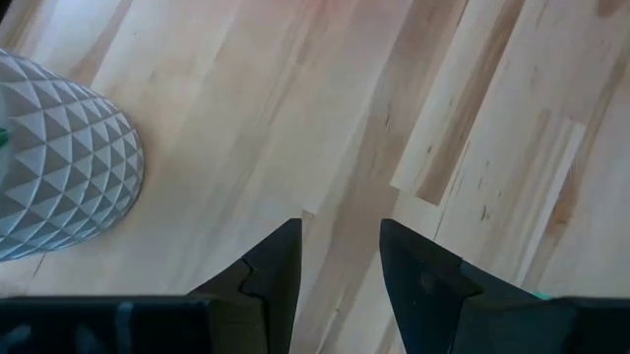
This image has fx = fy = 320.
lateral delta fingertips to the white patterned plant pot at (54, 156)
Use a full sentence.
Lining my fingers up with the white patterned plant pot at (54, 156) takes a sideways move of 15.2 centimeters left.

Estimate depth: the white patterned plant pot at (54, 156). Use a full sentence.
Along the camera's viewing axis, the white patterned plant pot at (54, 156) is 17.0 centimeters out.

